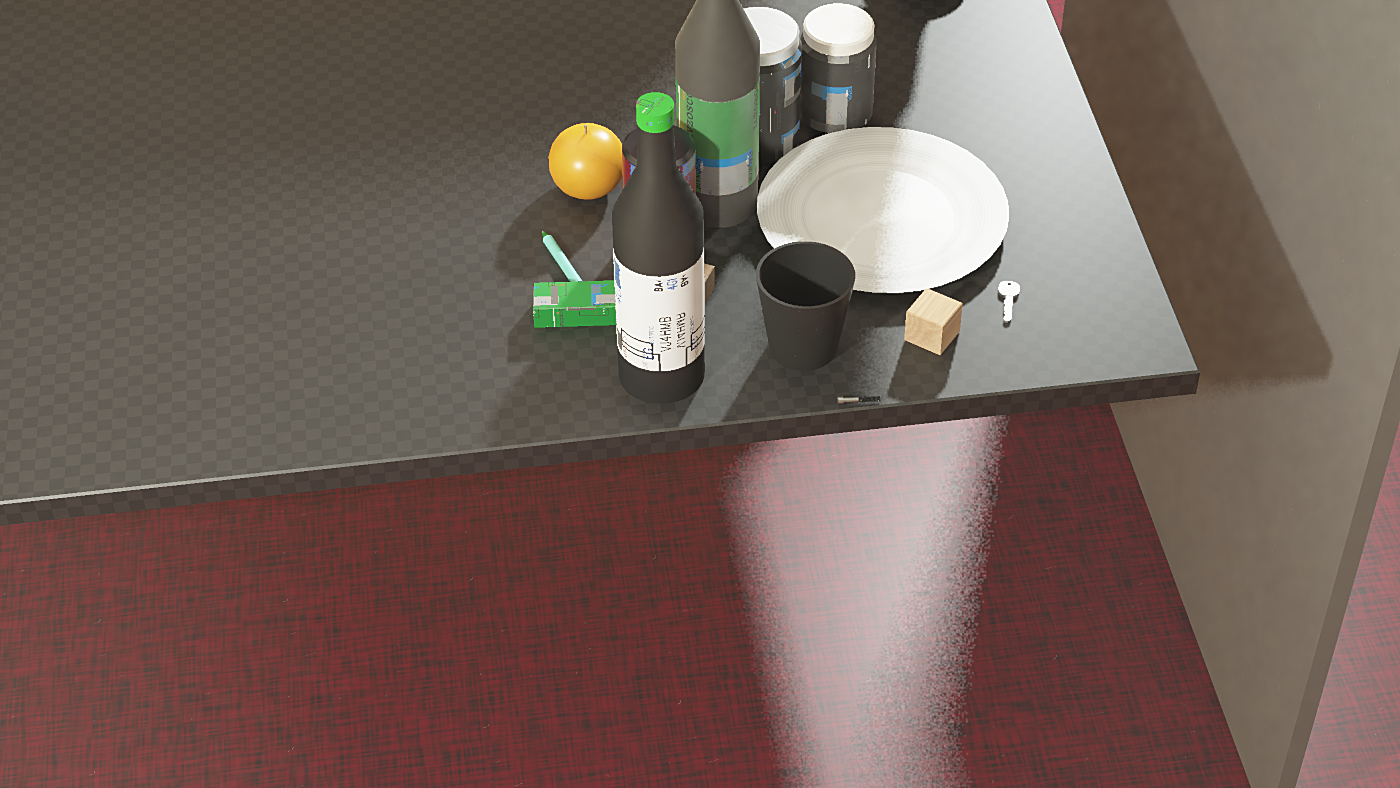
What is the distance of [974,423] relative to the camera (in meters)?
3.107

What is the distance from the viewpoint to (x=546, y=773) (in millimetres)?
2731

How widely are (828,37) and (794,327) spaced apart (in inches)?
13.73

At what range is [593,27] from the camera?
2.502 metres

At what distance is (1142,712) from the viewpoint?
278.5 cm

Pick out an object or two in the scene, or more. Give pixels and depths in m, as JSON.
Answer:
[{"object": "bottle", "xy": [659, 267], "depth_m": 2.009}, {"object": "key", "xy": [1008, 293], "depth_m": 2.213}]

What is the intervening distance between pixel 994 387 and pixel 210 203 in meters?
0.764

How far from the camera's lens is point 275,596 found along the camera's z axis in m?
2.914

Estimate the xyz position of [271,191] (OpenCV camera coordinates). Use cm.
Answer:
(-40.8, -19.3, 232.5)

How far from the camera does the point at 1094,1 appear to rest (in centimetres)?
299.8

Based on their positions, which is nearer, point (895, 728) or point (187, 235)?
point (187, 235)

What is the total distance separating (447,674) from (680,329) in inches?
35.32

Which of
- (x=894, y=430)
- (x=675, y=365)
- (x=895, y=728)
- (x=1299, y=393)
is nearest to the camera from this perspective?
(x=675, y=365)

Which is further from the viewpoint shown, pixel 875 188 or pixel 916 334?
pixel 875 188

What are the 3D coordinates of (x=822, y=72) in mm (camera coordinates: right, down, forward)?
(117, -306, 2322)

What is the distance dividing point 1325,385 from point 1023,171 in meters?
0.355

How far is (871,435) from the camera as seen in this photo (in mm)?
3094

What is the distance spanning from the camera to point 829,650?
2851mm
